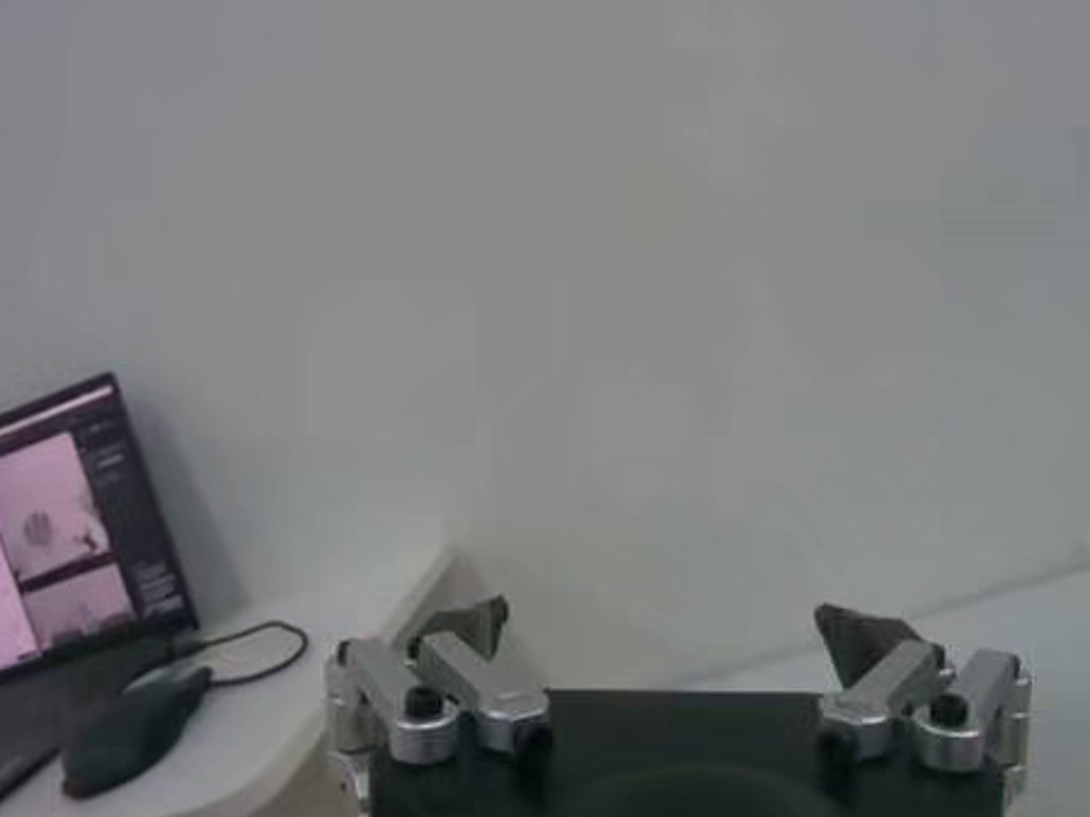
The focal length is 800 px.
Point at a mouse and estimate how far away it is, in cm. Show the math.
Location: (134, 730)
Opposite edges: (64, 791), (205, 670)
Span in the image = sqrt((205 - 64)^2 + (791 - 670)^2) = 186 px
Real span ≈ 11.9 cm
Distance from the camera = focal length * real span / span in the image = 800 * 11.9 / 186 = 51.2 cm
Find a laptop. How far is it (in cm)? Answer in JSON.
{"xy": [13, 556], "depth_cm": 75.6}
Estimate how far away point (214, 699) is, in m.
0.558
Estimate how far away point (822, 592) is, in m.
0.720
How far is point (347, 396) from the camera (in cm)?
72.9
